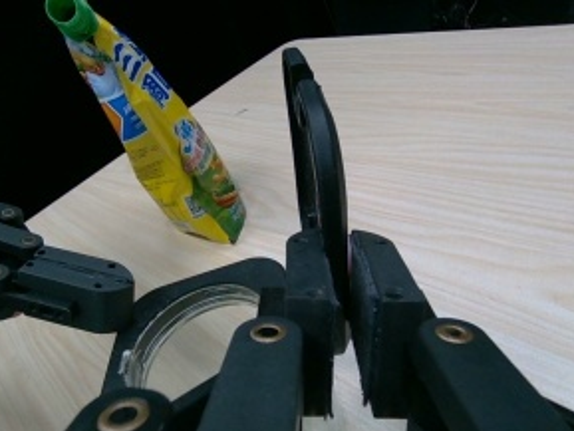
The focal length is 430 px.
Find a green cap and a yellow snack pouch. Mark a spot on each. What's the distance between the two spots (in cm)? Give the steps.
Green cap: pixel (82, 20), depth ≈ 24.0 cm
Yellow snack pouch: pixel (181, 171), depth ≈ 29.7 cm
Difference in the image plane ≈ 8.6 cm
Depth difference = 29.7 − 24.0 = 5.7 cm
Straight-line distance = √(difference in the image plane² + depth difference²) = √(8.6² + 5.7²) = 10.3 cm
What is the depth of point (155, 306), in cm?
17.7
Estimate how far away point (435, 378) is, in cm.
6.3
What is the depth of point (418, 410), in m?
0.073
